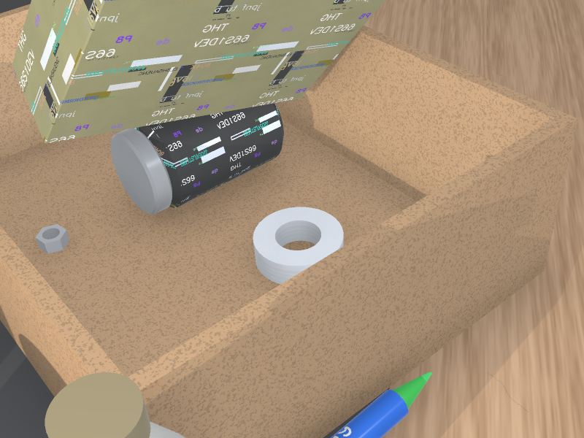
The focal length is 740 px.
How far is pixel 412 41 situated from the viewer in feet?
2.559

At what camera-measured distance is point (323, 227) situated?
20.25 inches

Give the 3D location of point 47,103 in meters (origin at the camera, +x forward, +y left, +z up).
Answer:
(0.441, 0.146, 0.069)

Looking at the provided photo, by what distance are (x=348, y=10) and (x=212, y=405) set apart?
0.910 feet

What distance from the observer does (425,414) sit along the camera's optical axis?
0.420m

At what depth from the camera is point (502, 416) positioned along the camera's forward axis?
41.6 centimetres

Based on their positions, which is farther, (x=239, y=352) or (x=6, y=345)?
(x=6, y=345)

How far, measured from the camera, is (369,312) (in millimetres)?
377

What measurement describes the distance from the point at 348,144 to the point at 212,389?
32.0cm

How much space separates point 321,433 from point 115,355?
14.1 cm

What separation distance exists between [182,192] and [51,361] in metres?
0.187

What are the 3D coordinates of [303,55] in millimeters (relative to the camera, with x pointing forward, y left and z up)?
(513, -8, 114)

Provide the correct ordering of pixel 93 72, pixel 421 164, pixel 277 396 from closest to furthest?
pixel 277 396 → pixel 93 72 → pixel 421 164

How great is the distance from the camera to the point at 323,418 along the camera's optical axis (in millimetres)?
399

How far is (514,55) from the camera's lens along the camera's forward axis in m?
0.746

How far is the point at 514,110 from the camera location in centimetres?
44.8

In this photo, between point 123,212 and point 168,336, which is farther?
point 123,212
